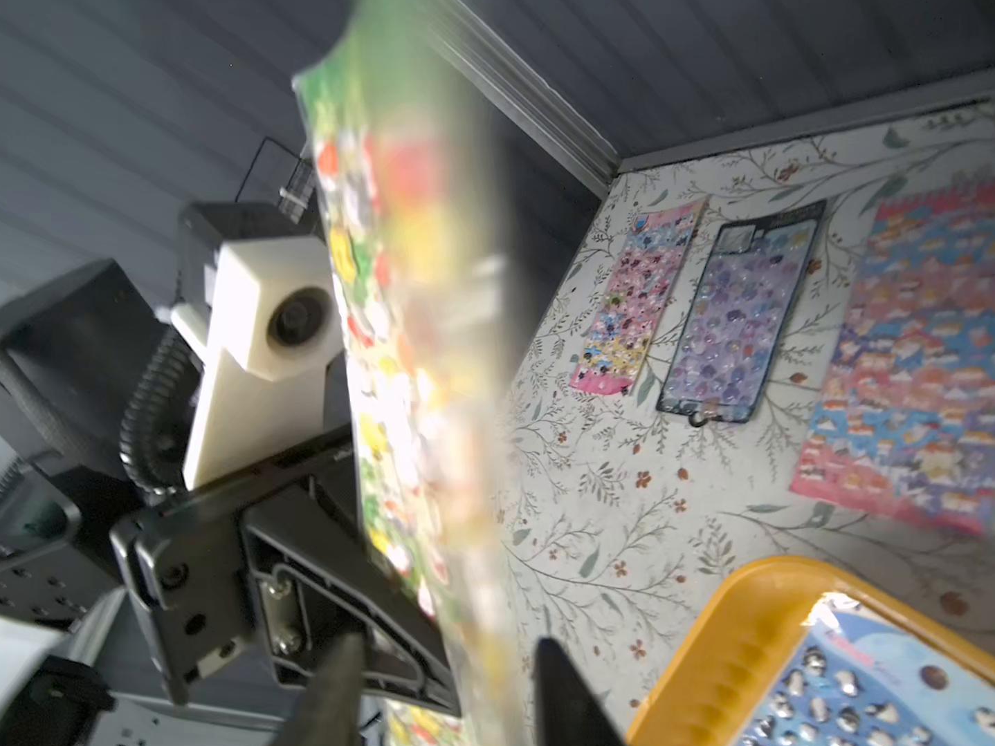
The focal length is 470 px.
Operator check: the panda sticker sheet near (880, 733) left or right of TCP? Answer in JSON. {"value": "right"}
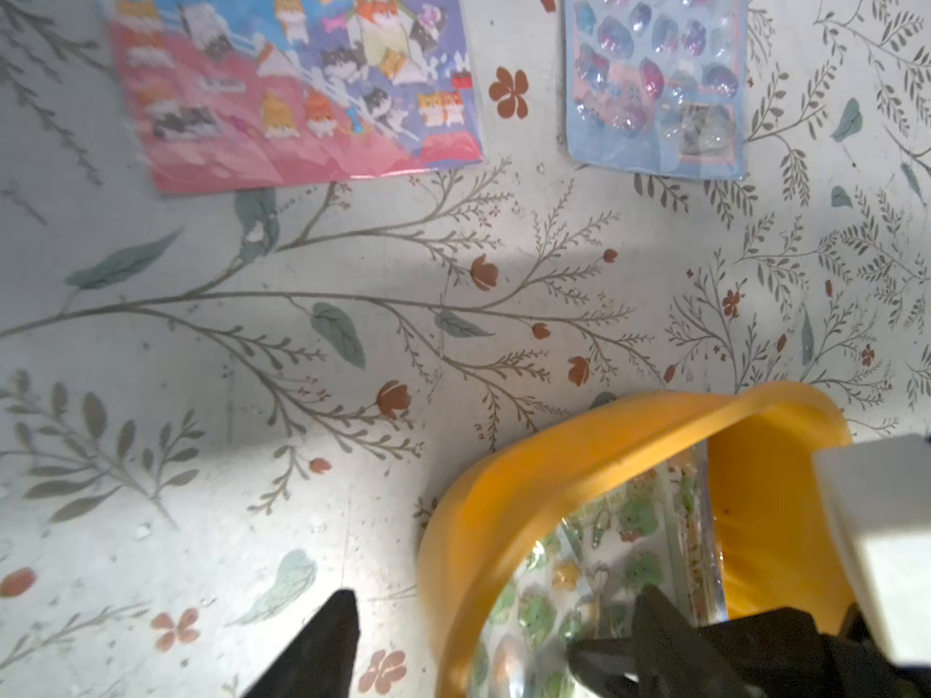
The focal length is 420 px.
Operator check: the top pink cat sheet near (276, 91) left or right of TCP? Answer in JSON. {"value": "left"}
